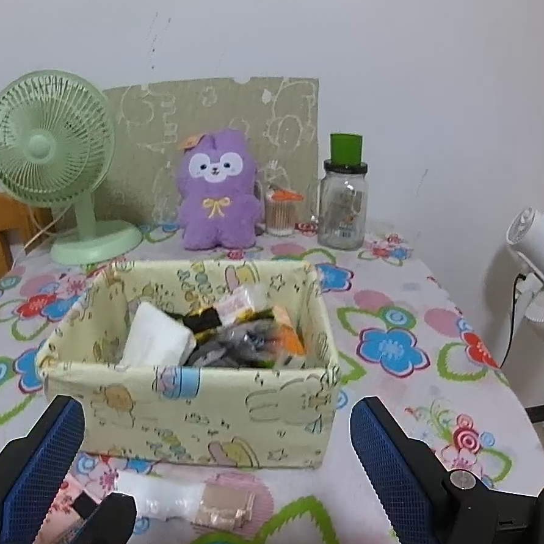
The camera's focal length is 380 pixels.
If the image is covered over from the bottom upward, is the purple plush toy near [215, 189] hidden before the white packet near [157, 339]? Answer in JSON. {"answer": "no"}
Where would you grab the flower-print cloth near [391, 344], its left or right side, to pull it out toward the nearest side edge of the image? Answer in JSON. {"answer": "right"}
